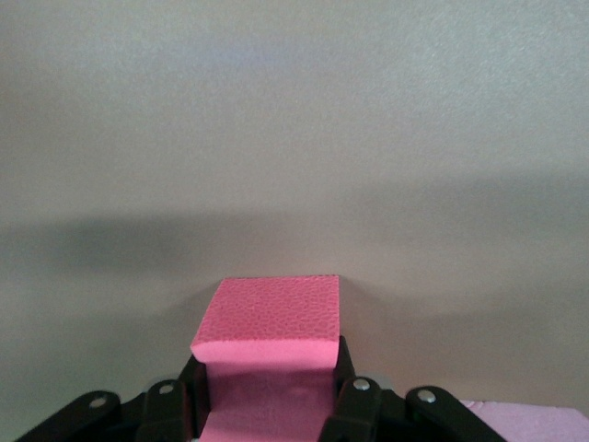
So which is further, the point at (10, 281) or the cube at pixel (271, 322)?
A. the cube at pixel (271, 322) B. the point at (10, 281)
B

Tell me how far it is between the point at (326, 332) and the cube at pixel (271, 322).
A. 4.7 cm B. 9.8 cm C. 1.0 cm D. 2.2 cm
D

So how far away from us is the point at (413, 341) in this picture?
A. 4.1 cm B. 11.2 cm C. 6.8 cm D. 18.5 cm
D

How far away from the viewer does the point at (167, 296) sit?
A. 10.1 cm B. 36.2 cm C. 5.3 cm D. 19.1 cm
D

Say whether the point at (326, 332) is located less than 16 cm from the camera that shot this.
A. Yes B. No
A

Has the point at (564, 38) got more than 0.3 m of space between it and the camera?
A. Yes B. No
B

